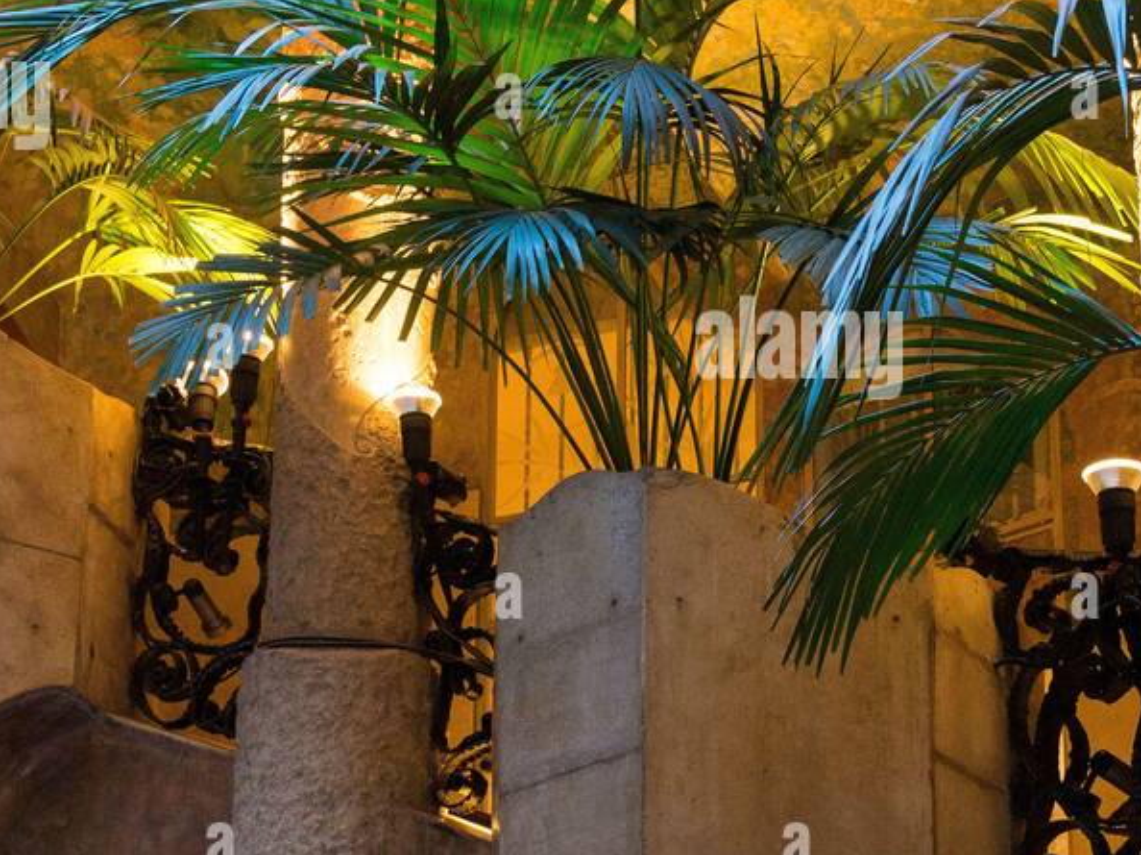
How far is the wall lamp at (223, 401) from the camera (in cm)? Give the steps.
Edge pixels: (239, 356), (239, 449)
Physical span ~ 23.4 cm
Span in pixels = 449 - 356 = 93 px
Focal length ~ 3000 px
Distance = focal length * physical span / span in pixels = 3000 * 23.4 / 93 = 754.8 cm
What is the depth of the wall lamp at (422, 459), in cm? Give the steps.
Edge pixels: (407, 384), (444, 505)
Physical span ~ 29.3 cm
Span in pixels = sqrt((444 - 407)**2 + (505 - 384)**2) = 127 px
Distance = focal length * physical span / span in pixels = 3000 * 29.3 / 127 = 692.1 cm
